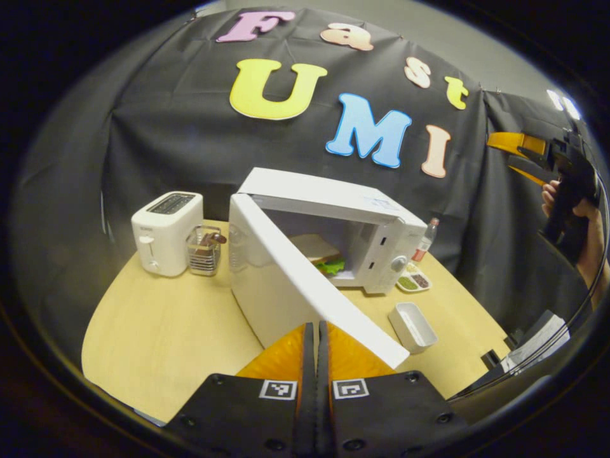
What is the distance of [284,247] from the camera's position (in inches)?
8.59

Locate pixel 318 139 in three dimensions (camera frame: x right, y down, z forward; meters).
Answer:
(0.049, -0.389, 0.711)

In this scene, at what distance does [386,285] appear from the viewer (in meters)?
0.513

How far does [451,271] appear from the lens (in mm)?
1024

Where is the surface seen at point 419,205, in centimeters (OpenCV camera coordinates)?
(57.9, -14.1, 90.8)

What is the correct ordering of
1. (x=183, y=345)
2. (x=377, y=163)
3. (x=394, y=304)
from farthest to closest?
(x=377, y=163) > (x=394, y=304) > (x=183, y=345)

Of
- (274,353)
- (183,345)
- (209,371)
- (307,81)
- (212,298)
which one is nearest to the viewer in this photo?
(274,353)

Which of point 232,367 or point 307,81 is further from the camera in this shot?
point 307,81

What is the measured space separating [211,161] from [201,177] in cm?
7.6

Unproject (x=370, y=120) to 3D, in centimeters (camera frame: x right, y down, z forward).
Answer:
(26.5, -51.5, 70.4)

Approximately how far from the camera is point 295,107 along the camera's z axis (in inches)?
24.87

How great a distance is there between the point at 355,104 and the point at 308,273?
2.659 feet

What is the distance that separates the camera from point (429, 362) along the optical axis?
0.309 meters

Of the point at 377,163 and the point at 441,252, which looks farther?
the point at 441,252

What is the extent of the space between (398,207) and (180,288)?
60.7 cm

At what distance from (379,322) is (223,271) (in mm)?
433

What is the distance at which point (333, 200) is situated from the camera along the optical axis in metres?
0.429

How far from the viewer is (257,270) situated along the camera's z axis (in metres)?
0.252

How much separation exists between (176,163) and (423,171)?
3.564 ft

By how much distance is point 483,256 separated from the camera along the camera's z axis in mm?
800

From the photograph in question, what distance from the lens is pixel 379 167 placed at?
80.5 cm

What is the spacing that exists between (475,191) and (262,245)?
124.2 cm

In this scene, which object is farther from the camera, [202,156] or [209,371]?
[202,156]
